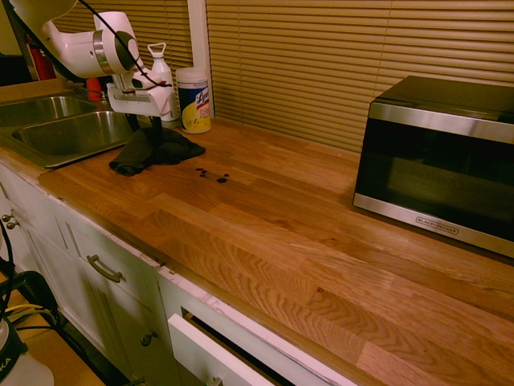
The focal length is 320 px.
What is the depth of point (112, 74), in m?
0.739
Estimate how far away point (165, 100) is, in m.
0.843
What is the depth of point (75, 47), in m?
0.686
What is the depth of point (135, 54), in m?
0.746
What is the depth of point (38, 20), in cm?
54.9
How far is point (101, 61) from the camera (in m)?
0.699
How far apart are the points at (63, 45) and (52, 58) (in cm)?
3.7
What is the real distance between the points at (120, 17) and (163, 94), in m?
0.193
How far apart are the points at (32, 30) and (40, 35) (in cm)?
1.5
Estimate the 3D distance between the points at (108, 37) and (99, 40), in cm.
2.0
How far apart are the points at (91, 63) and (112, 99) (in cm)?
21.2
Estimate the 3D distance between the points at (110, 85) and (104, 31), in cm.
22.5
